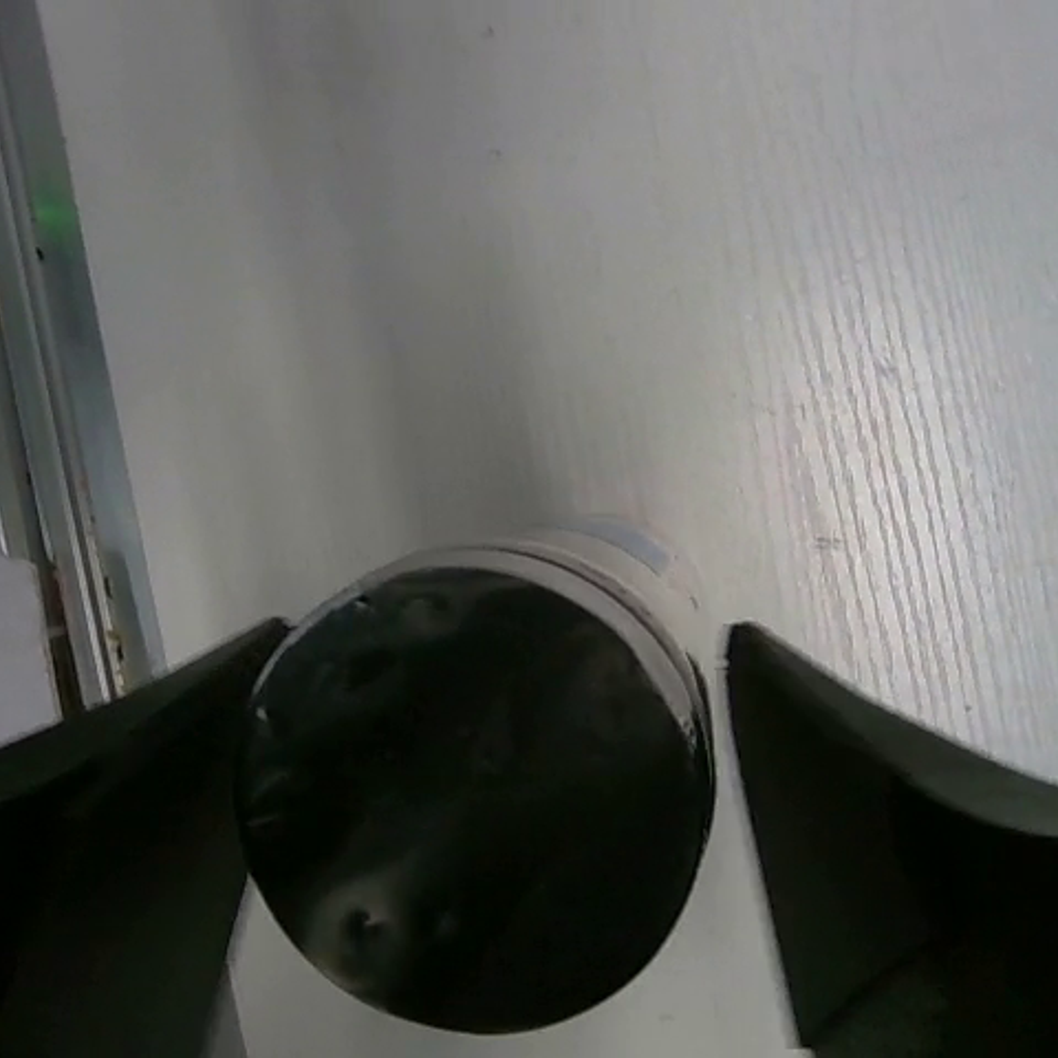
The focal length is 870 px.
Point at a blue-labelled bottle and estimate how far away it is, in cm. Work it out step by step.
Position in the image: (479, 796)
Edge pixels: (241, 819), (714, 760)
Size in the image = √((714 − 241)² + (819 − 760)²) = 477 px
True size ≈ 5.6 cm
Depth = focal length × true size / size in the image = 870 × 5.6 / 477 = 10.2 cm
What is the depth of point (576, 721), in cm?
9.7
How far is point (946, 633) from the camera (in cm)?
22.9
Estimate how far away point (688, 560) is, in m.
0.239
